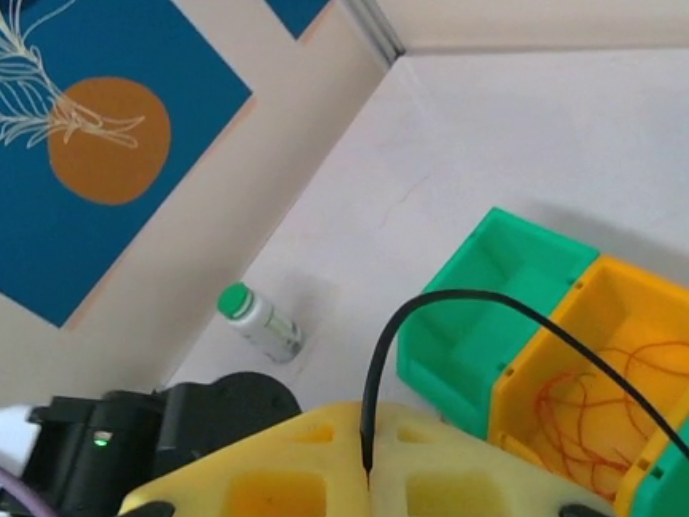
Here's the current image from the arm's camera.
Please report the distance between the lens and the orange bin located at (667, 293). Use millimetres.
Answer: I'd say 449 mm.
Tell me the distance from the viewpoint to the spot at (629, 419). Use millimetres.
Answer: Approximately 487 mm.
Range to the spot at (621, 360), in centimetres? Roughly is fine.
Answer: It's 52 cm away.
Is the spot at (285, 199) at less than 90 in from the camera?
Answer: yes
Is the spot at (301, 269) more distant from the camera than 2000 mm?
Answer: no
